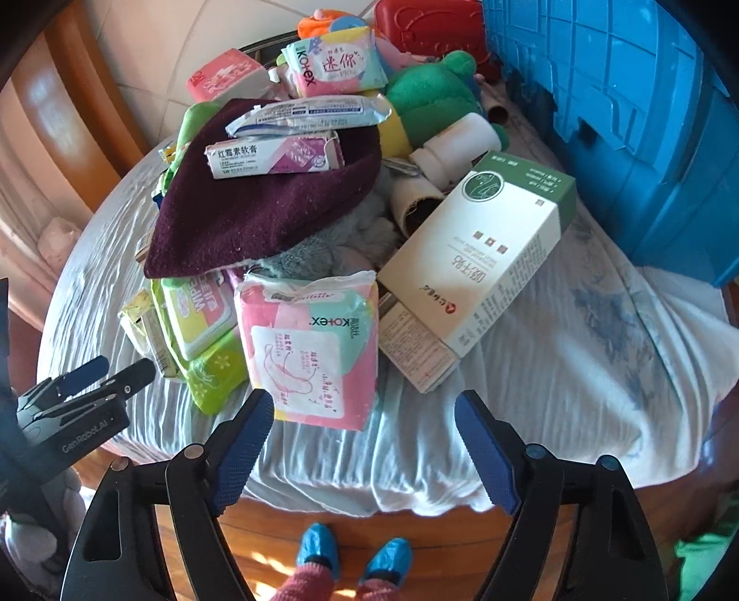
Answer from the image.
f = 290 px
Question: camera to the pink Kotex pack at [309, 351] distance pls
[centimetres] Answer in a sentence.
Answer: The distance from the camera to the pink Kotex pack at [309, 351] is 13.4 cm.

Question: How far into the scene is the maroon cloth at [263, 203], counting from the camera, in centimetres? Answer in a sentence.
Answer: Along the camera's viewing axis, the maroon cloth at [263, 203] is 17.8 cm out.

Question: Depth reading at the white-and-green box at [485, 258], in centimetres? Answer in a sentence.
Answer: The white-and-green box at [485, 258] is at a depth of 14.8 cm.

